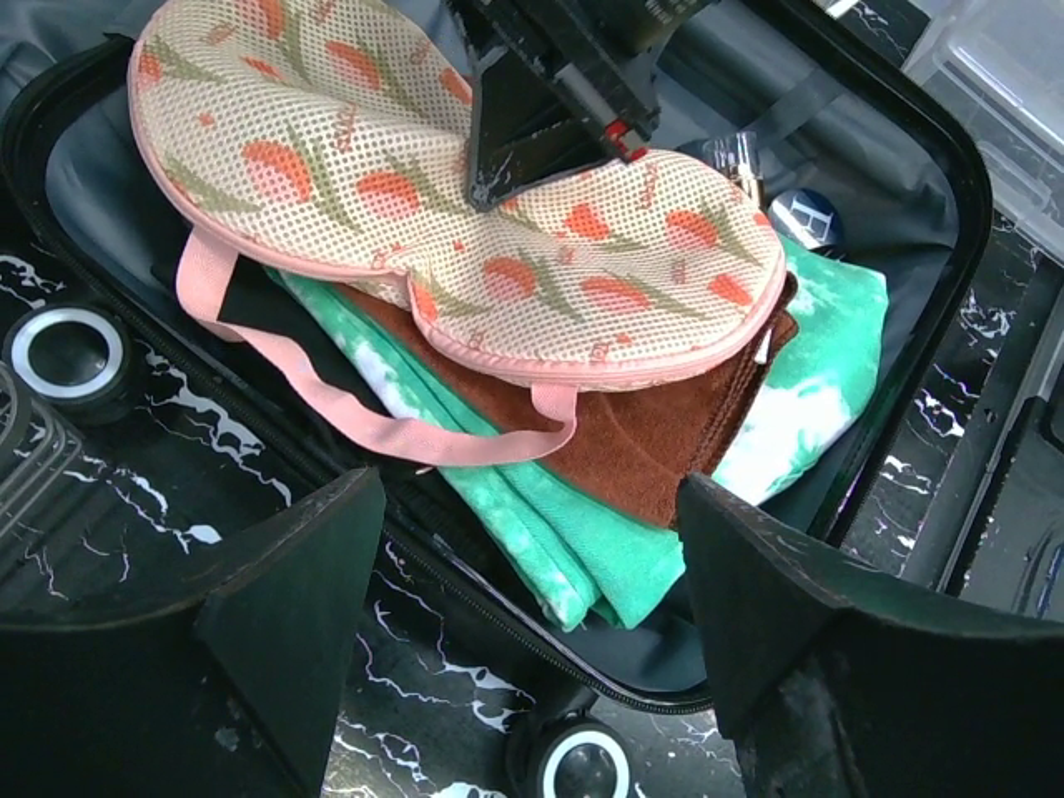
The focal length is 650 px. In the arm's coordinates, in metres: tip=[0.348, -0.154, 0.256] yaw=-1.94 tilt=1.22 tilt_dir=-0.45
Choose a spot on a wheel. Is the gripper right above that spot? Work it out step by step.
Wheel: at (577, 760)
Going straight down, the gripper lands at: (462, 554)
Error right in the image: about 0.068 m
Error up in the image: about -0.088 m
Image right, in the arm's axes = (cos(yaw), sin(yaw)) = (cos(-1.94), sin(-1.94)) = (-0.361, -0.933)
Image up, in the arm's axes = (-sin(yaw), cos(yaw)) = (0.933, -0.361)
Move = error right * image right + error up * image up = 0.068 * (-0.361, -0.933) + (-0.088) * (0.933, -0.361) = (-0.107, -0.032) m
Target = tip + move = (0.348, -0.154) + (-0.107, -0.032) = (0.241, -0.186) m
Distance to move = sqrt((-0.107)^2 + (-0.032)^2) = 0.112 m
Lined up (within 0.02 m)? 0.112 >= 0.02, so no
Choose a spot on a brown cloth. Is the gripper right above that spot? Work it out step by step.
Brown cloth: at (637, 441)
Going straight down, the gripper lands at: (462, 554)
Error right in the image: about 0.080 m
Error up in the image: about 0.056 m
Image right, in the arm's axes = (cos(yaw), sin(yaw)) = (cos(-1.94), sin(-1.94)) = (-0.361, -0.933)
Image up, in the arm's axes = (-sin(yaw), cos(yaw)) = (0.933, -0.361)
Move = error right * image right + error up * image up = 0.080 * (-0.361, -0.933) + 0.056 * (0.933, -0.361) = (0.023, -0.095) m
Target = tip + move = (0.348, -0.154) + (0.023, -0.095) = (0.371, -0.249) m
Distance to move = sqrt(0.023^2 + (-0.095)^2) = 0.098 m
Lined up (within 0.02 m)? 0.098 >= 0.02, so no
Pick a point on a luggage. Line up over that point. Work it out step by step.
Luggage: at (770, 67)
Going straight down, the gripper lands at: (462, 554)
Error right in the image: about 0.191 m
Error up in the image: about 0.325 m
Image right, in the arm's axes = (cos(yaw), sin(yaw)) = (cos(-1.94), sin(-1.94)) = (-0.361, -0.933)
Image up, in the arm's axes = (-sin(yaw), cos(yaw)) = (0.933, -0.361)
Move = error right * image right + error up * image up = 0.191 * (-0.361, -0.933) + 0.325 * (0.933, -0.361) = (0.234, -0.296) m
Target = tip + move = (0.348, -0.154) + (0.234, -0.296) = (0.582, -0.450) m
Distance to move = sqrt(0.234^2 + (-0.296)^2) = 0.377 m
Already lined up (within 0.02 m)? 0.377 >= 0.02, so no
